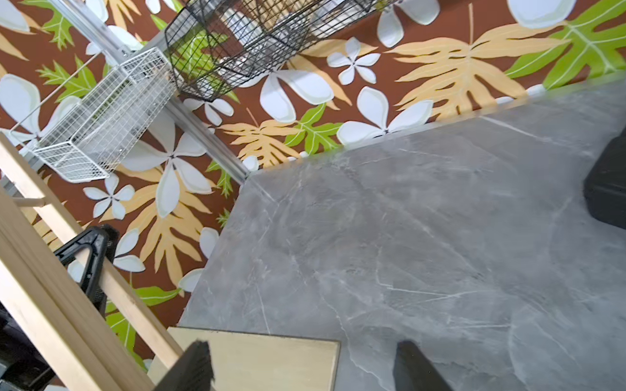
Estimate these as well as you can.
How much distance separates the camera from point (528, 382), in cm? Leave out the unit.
33.6

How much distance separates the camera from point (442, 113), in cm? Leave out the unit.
62.5

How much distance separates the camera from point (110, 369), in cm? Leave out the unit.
18.0

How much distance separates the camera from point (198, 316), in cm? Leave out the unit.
69.7

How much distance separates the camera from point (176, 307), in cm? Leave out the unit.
79.5

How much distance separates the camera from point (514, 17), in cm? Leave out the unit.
46.4

